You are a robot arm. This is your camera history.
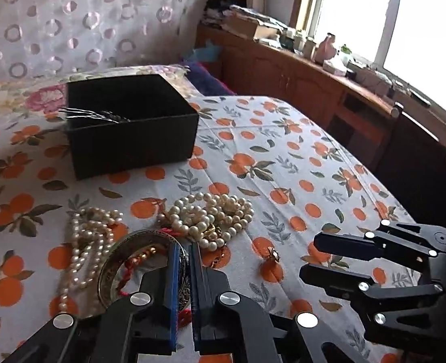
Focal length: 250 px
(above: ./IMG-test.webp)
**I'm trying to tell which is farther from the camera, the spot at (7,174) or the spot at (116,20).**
The spot at (116,20).

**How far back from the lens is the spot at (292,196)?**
Approx. 0.271 metres.

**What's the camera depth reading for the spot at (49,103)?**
Approx. 0.819 metres.

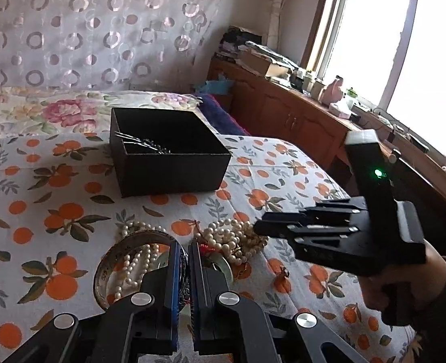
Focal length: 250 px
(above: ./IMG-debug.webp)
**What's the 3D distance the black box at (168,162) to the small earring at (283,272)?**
Approx. 0.168 metres.

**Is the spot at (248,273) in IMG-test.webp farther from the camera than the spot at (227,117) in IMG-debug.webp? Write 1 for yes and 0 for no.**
0

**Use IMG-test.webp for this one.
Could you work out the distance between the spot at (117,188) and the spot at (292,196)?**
Approx. 0.183 metres.

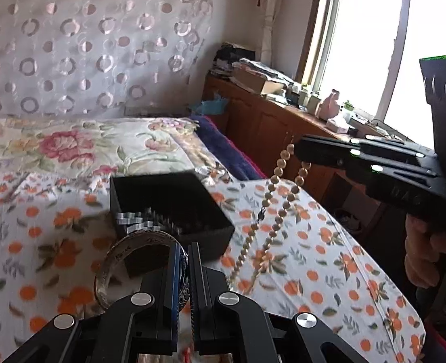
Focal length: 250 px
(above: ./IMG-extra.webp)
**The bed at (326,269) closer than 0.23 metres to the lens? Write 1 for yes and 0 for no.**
0

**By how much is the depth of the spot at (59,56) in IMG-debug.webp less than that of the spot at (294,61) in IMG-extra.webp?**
0.463 metres.

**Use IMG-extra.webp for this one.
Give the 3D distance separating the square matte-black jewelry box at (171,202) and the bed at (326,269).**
Approx. 0.268 metres.

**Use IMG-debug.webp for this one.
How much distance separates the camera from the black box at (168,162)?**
Approx. 0.260 metres.

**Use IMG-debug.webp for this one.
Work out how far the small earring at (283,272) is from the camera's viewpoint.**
Approx. 0.237 metres.

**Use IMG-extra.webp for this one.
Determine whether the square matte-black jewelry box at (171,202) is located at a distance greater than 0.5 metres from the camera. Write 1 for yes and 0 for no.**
0

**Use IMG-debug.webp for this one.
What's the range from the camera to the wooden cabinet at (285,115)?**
Approx. 1.637 metres.

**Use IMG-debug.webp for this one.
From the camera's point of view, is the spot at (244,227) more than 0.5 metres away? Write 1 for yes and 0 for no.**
0

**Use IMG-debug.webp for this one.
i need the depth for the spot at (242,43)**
Approx. 1.974 metres.

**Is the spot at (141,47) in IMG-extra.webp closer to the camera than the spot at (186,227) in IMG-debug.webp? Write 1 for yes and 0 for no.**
0

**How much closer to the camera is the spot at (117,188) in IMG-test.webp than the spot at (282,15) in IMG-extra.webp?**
1.652 metres.

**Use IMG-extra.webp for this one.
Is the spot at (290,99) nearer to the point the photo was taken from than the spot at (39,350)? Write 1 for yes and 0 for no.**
0

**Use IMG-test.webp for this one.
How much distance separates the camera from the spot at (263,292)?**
Approx. 0.175 metres.

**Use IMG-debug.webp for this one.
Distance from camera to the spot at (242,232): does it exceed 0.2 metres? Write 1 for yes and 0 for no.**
1

